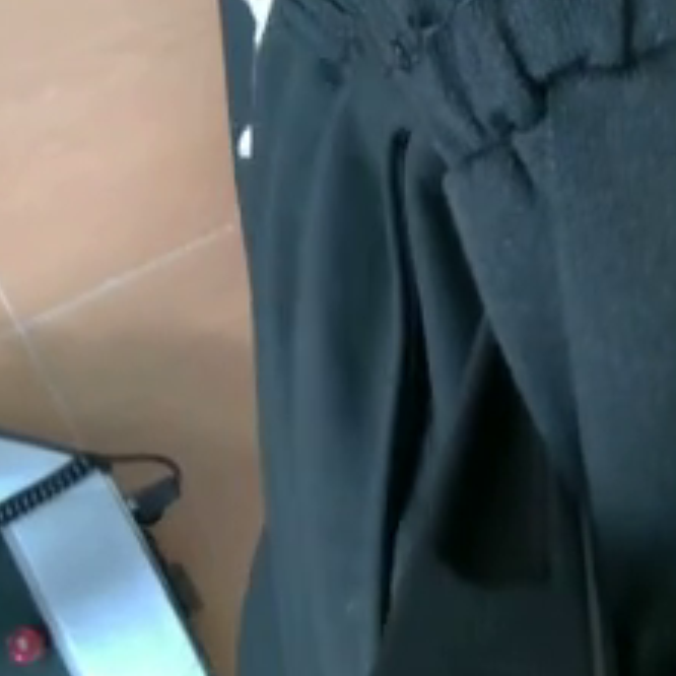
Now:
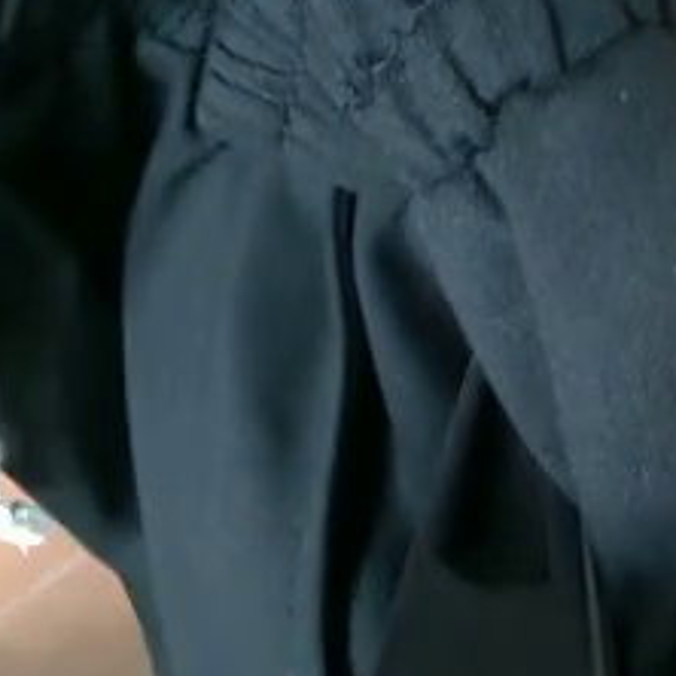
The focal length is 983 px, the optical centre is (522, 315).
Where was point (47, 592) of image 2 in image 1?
[107, 297]
